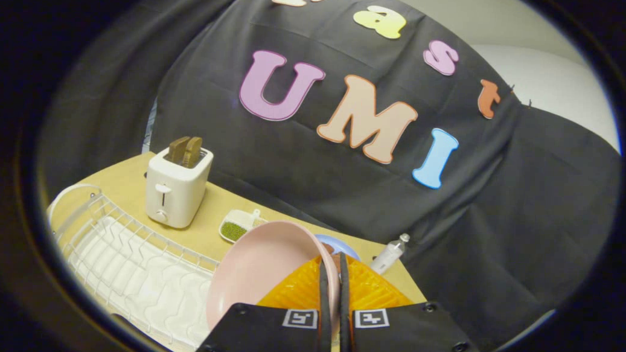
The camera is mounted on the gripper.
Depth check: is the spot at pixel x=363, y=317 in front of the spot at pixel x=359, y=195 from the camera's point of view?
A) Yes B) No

A

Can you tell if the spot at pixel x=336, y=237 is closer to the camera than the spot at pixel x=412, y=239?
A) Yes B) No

A

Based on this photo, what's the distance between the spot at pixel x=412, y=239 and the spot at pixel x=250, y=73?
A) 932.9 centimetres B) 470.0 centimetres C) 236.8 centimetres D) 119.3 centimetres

D

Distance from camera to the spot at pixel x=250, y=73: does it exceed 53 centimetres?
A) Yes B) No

A

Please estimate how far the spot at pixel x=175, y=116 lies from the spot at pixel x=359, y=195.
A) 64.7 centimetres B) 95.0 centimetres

B

